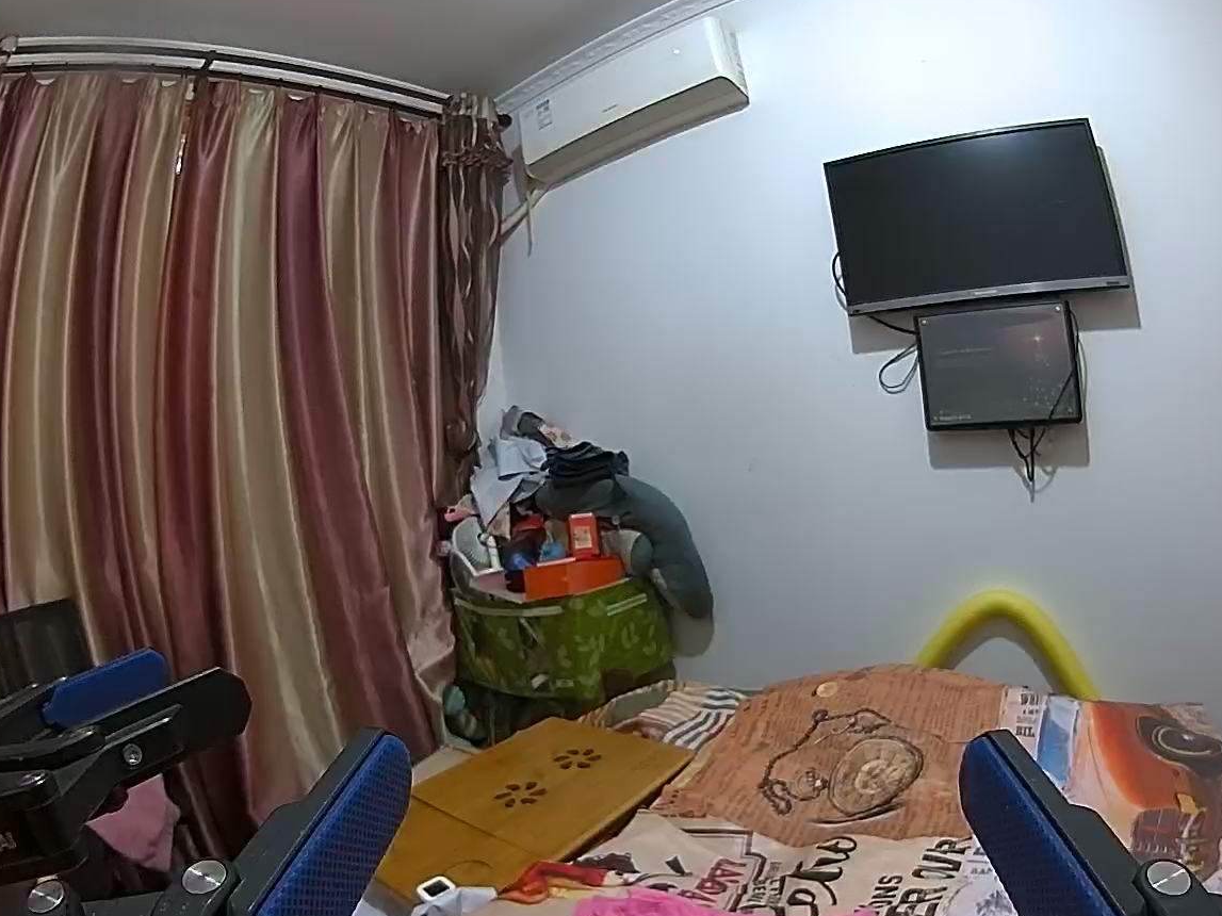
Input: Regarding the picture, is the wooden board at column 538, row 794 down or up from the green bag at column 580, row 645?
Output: down
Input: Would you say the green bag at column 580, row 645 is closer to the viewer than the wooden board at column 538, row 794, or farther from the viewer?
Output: farther
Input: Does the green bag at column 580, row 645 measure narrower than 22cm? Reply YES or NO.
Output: NO
